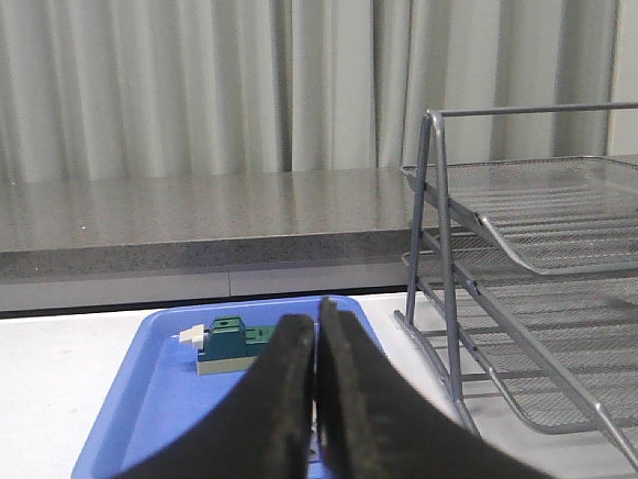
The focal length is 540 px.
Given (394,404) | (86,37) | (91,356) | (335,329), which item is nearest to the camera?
(394,404)

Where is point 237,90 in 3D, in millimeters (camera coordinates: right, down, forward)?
(-185, -338, 1221)

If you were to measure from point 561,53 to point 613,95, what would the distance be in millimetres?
173

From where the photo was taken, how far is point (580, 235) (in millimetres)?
528

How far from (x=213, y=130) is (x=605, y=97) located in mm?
948

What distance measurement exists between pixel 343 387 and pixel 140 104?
3.987ft

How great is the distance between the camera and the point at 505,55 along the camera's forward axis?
1299 millimetres

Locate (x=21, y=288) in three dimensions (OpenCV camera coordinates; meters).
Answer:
(-0.389, 0.064, 0.713)

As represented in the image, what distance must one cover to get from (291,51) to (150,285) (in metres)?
0.686

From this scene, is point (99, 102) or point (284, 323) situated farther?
point (99, 102)

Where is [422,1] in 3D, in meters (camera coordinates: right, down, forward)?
(0.227, -0.523, 1.187)

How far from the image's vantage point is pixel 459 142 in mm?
1347

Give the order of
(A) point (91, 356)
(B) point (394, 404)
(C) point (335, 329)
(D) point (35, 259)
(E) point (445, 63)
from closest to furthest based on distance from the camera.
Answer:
(B) point (394, 404), (C) point (335, 329), (A) point (91, 356), (D) point (35, 259), (E) point (445, 63)

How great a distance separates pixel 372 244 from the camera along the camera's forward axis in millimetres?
745

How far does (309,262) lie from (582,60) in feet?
3.216

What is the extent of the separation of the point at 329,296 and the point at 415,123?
71.2 cm

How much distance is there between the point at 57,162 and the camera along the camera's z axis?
4.074ft

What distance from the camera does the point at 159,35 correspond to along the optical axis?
114.2cm

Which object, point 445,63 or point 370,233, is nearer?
point 370,233

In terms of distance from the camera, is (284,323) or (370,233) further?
(370,233)

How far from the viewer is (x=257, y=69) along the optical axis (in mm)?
1196

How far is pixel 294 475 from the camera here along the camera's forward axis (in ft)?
0.215

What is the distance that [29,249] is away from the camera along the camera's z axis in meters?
0.701
